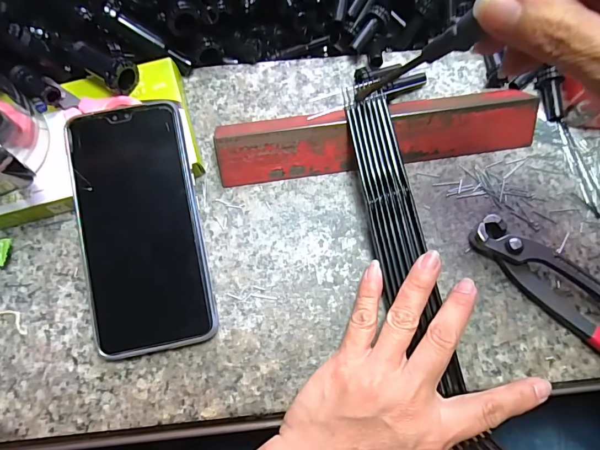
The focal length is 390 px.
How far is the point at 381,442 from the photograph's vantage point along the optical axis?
20.8 cm

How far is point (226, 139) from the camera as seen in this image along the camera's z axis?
0.267 meters

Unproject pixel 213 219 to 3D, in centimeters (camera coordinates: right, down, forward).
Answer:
(-6.1, -0.4, 27.6)

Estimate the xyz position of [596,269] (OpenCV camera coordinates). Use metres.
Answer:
(0.202, 0.031, 0.267)

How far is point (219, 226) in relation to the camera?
0.274 m

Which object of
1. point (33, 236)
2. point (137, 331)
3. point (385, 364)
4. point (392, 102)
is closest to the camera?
point (385, 364)

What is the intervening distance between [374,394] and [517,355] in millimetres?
106

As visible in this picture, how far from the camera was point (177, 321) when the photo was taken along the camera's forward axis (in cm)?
24.4

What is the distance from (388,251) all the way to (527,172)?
0.128 meters

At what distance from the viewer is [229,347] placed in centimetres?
25.0

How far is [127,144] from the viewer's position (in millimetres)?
257

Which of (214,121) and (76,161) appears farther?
(214,121)

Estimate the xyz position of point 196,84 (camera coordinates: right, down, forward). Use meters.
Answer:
(-0.083, -0.111, 0.311)

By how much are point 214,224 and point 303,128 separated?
0.091 meters

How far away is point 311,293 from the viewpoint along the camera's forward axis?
0.261 m

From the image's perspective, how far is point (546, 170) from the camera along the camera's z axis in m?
0.289

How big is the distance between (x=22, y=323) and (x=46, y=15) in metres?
0.220

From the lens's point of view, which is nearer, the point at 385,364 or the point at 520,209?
the point at 385,364

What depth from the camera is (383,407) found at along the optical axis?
211 millimetres

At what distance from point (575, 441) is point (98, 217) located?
1.467 ft

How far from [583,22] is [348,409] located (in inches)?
7.84

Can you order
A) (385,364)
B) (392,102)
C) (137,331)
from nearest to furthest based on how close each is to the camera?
(385,364) → (137,331) → (392,102)
